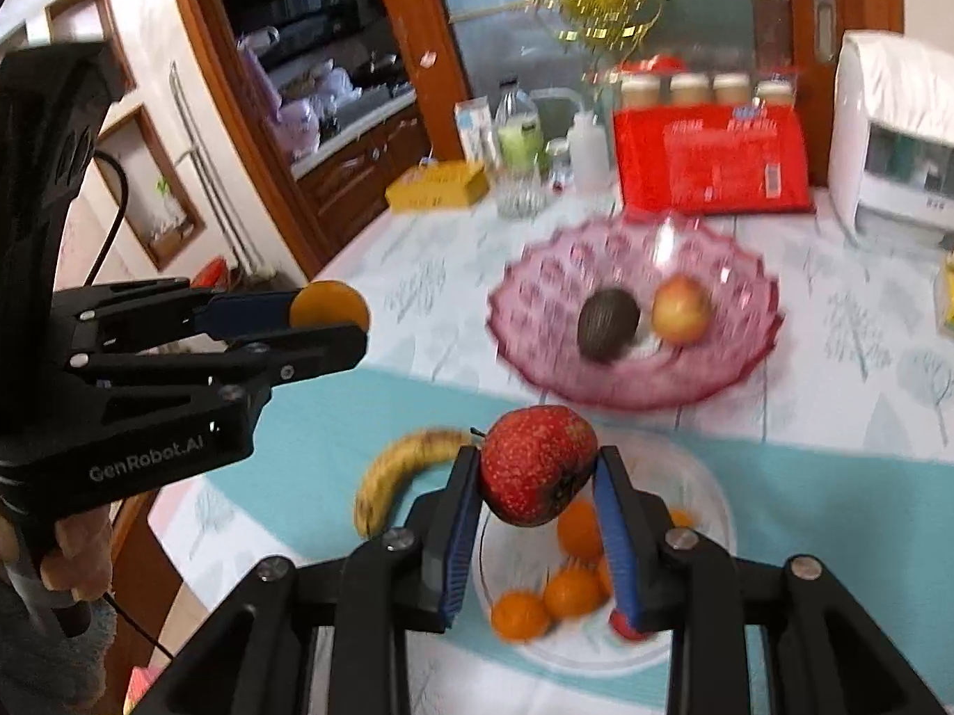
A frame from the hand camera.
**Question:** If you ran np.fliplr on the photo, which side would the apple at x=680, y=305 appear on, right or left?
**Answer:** Left

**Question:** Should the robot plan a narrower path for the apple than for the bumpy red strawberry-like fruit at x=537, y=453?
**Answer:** No

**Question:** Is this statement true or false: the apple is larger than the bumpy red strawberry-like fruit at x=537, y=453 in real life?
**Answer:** True

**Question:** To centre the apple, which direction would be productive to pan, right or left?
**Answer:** Right

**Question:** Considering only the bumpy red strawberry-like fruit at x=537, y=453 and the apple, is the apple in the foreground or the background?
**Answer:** The background

